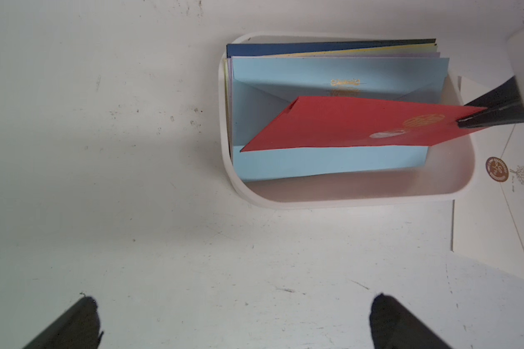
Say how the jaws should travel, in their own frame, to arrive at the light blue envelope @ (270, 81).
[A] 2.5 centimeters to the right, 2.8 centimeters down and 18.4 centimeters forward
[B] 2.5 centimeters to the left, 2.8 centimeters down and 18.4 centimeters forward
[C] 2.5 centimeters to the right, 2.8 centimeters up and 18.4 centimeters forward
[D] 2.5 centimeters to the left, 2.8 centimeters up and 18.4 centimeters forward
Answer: [C]
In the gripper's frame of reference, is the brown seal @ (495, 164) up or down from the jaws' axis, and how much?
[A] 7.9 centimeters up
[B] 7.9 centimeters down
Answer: [B]
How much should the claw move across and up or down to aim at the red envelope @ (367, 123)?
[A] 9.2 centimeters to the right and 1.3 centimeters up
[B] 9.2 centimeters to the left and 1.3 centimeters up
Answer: [A]
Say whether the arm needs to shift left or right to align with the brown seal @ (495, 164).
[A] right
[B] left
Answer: [A]
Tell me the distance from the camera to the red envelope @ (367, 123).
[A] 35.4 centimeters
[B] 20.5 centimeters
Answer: [B]
